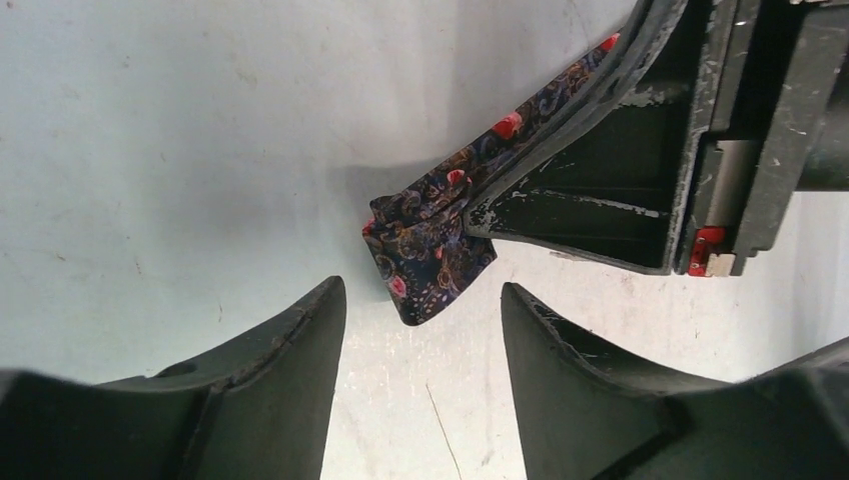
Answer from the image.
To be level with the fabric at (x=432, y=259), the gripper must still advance 19 millimetres.
